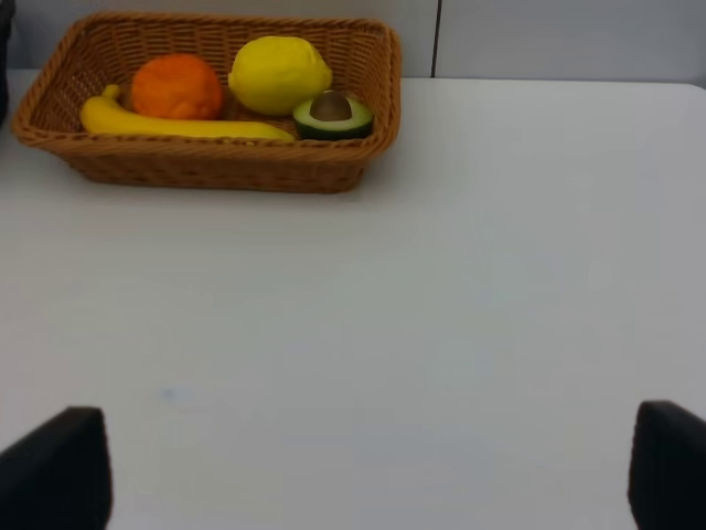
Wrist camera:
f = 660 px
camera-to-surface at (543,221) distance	528 mm.
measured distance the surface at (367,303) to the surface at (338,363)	56 mm.
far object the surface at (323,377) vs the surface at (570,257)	The surface at (570,257).
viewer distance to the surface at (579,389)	421 mm.
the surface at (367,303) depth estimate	470 mm.
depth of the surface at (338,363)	434 mm.
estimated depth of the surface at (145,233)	519 mm.
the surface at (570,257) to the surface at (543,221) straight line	42 mm.
